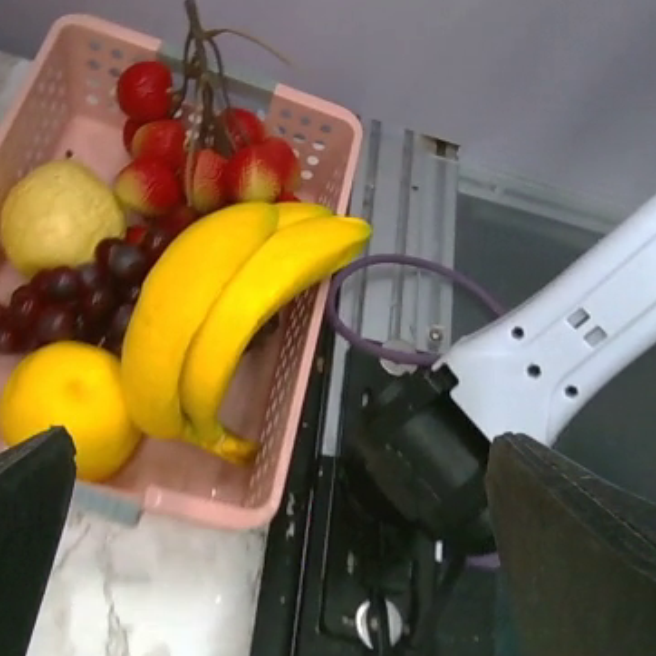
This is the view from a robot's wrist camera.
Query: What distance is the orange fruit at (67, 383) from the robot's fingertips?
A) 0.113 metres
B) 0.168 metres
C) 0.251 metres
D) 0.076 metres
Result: C) 0.251 metres
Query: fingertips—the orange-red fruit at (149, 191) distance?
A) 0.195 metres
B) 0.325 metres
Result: B) 0.325 metres
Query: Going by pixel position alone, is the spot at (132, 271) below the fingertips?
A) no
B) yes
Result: A) no
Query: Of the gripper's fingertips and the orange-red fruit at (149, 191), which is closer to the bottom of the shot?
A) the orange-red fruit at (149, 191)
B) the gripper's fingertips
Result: B) the gripper's fingertips
